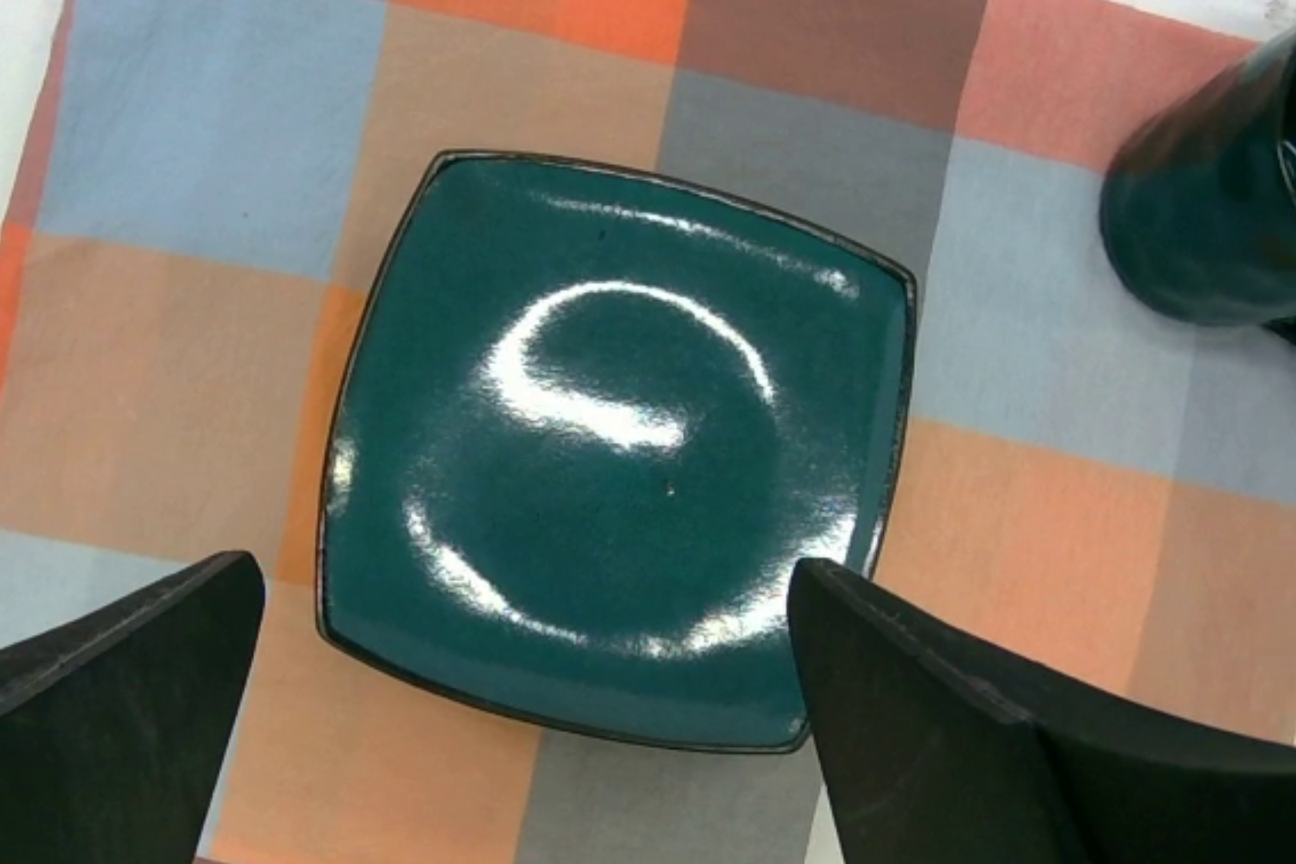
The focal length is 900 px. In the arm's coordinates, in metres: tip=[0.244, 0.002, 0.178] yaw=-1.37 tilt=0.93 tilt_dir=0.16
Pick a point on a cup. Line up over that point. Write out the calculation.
Cup: at (1219, 209)
Spot straight below the gripper: (518, 545)
Gap right in the image ≈ 0.210 m
Gap up in the image ≈ 0.102 m
Image right, in the arm's axes = (cos(yaw), sin(yaw)) = (cos(-1.37), sin(-1.37)) = (0.199, -0.980)
Image up, in the arm's axes = (-sin(yaw), cos(yaw)) = (0.980, 0.199)
Move = gap right · image right + gap up · image up = 0.210 · (0.199, -0.980) + 0.102 · (0.980, 0.199) = (0.142, -0.186) m
Goal = tip + move = (0.244, 0.002) + (0.142, -0.186) = (0.386, -0.184) m
Length of the move = √(0.142² + (-0.186)²) = 0.234 m
Lined up before the move (within 0.02 m)? 0.234 ≥ 0.02, so no
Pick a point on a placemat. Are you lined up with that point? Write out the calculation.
Placemat: at (181, 184)
Spot straight below the gripper: (518, 545)
Gap right in the image ≈ -0.118 m
Gap up in the image ≈ 0.123 m
Image right, in the arm's axes = (cos(yaw), sin(yaw)) = (cos(-1.37), sin(-1.37)) = (0.199, -0.980)
Image up, in the arm's axes = (-sin(yaw), cos(yaw)) = (0.980, 0.199)
Move = gap right · image right + gap up · image up = -0.118 · (0.199, -0.980) + 0.123 · (0.980, 0.199) = (0.097, 0.140) m
Goal = tip + move = (0.244, 0.002) + (0.097, 0.140) = (0.341, 0.142) m
Length of the move = √(0.097² + 0.140²) = 0.170 m
Lined up (within 0.02 m)? 0.170 ≥ 0.02, so no
